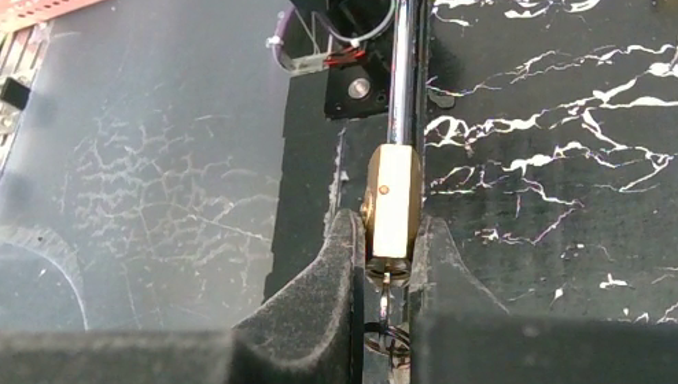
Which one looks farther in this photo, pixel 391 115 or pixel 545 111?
pixel 545 111

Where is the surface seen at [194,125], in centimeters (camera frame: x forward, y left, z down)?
(60.5, 13.8, -6.6)

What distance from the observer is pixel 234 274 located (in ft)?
1.665

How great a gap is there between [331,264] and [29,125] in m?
0.728

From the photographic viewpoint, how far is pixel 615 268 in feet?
1.185

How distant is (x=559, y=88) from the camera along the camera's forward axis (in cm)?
42.8

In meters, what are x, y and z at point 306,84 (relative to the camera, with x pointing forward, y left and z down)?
(0.554, 0.028, -0.099)

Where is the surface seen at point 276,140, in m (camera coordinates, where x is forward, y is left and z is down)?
(0.543, 0.054, -0.046)

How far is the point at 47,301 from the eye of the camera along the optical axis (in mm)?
606

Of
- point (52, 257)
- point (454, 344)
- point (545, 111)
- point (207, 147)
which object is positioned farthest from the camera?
point (52, 257)

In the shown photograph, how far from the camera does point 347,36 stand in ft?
1.708

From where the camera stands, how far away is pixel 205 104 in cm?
60.9

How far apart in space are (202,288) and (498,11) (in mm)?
338

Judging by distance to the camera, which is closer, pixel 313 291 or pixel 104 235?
pixel 313 291

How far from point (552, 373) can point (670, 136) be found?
0.406 metres

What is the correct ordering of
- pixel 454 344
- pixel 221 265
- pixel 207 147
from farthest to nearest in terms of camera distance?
pixel 207 147, pixel 221 265, pixel 454 344

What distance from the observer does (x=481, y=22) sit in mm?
486

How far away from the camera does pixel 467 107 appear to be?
1.510 ft

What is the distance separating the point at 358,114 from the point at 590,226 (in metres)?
0.217

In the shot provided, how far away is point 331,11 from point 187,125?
0.669 ft

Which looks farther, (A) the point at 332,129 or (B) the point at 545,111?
(A) the point at 332,129

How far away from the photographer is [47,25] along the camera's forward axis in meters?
0.810

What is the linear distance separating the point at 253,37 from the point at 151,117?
13.3 cm
